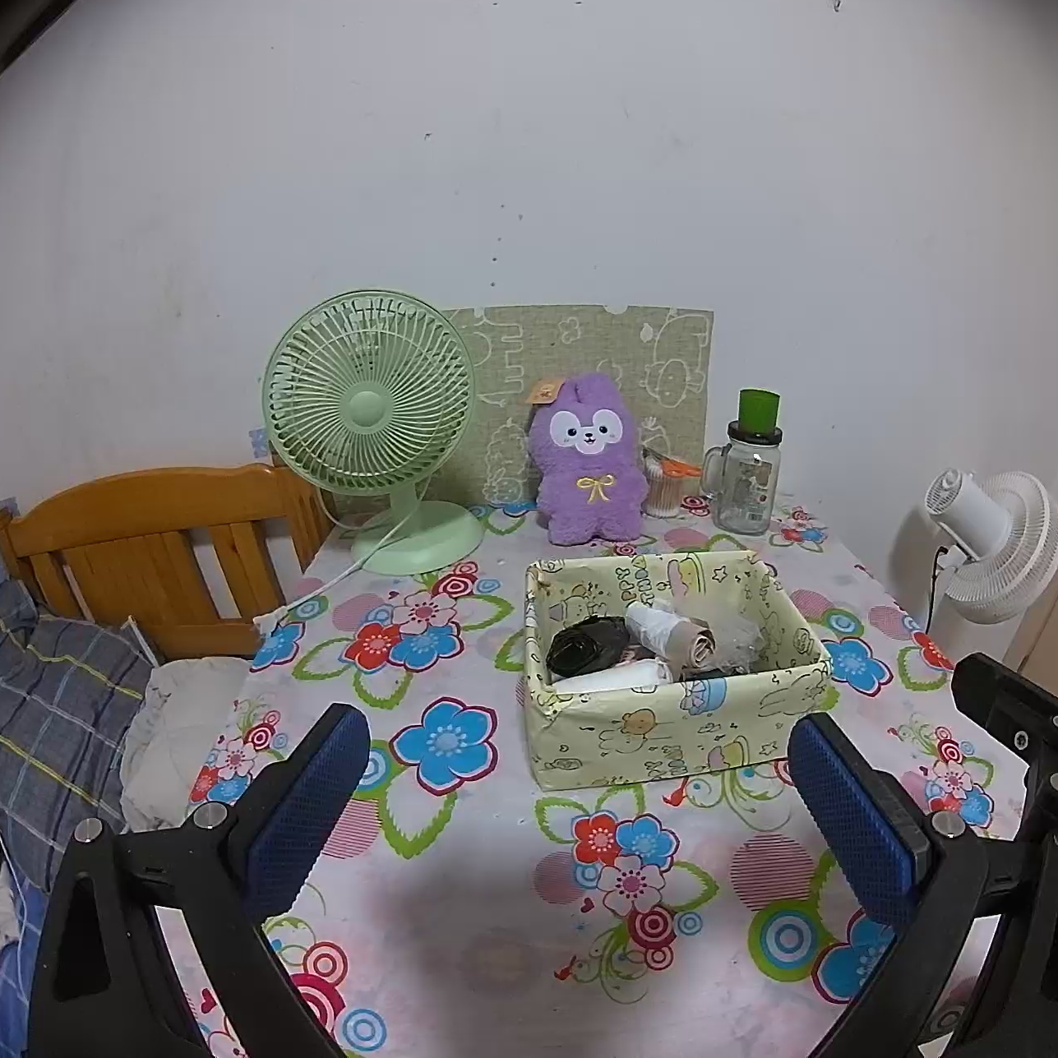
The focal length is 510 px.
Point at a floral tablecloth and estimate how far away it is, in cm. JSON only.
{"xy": [488, 894], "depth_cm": 25.9}
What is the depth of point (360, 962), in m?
0.209
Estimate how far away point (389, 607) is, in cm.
51.9
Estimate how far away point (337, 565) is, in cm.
58.9
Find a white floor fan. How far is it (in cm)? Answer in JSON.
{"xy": [994, 541], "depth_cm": 63.8}
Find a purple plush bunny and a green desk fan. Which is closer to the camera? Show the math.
Purple plush bunny: at (589, 463), depth: about 60.4 cm
Green desk fan: at (373, 418), depth: about 43.4 cm
Depths: 43.4 < 60.4
Closer: green desk fan
